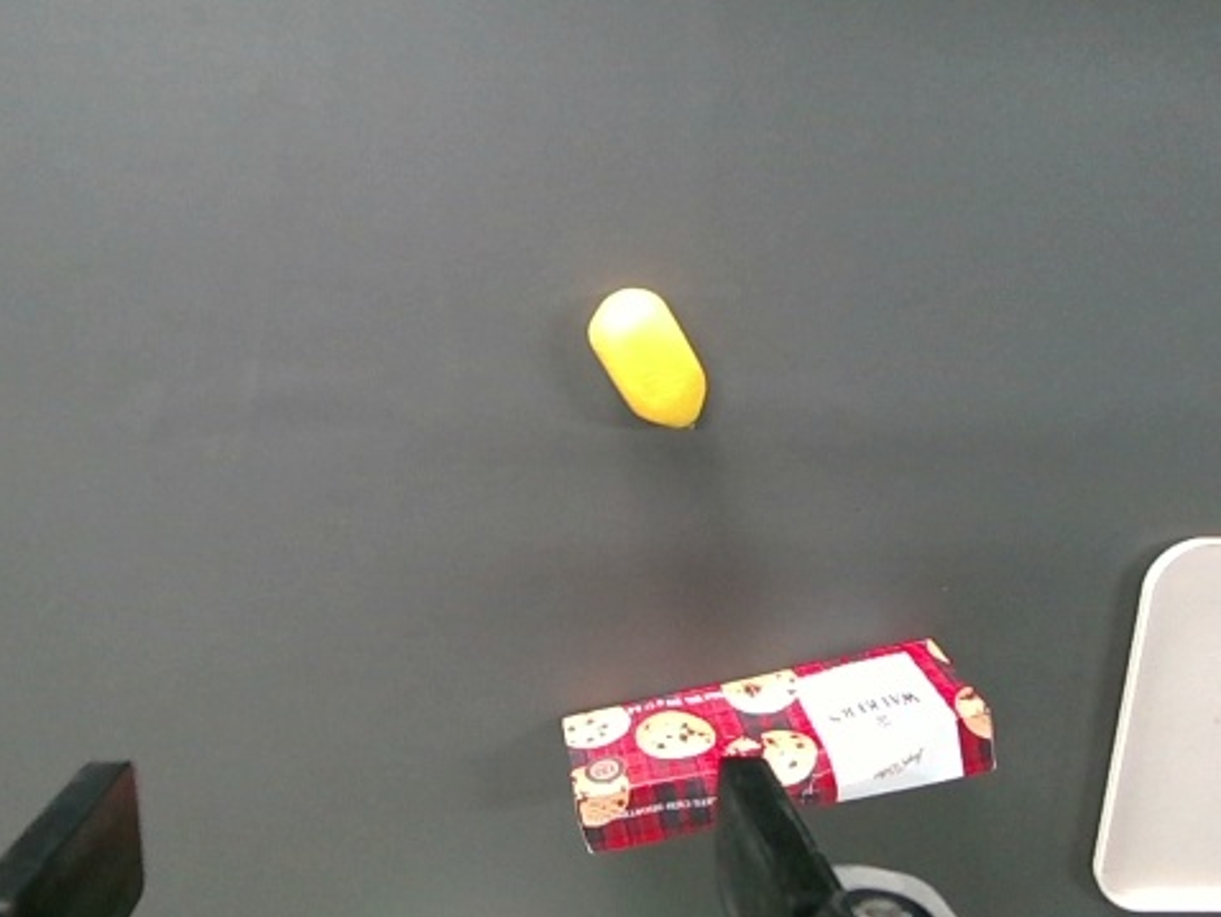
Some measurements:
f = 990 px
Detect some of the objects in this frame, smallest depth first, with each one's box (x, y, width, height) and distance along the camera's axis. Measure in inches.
yellow plastic object: [588, 289, 120, 140], 20.8 in
red plaid box: [565, 641, 429, 212], 21.7 in

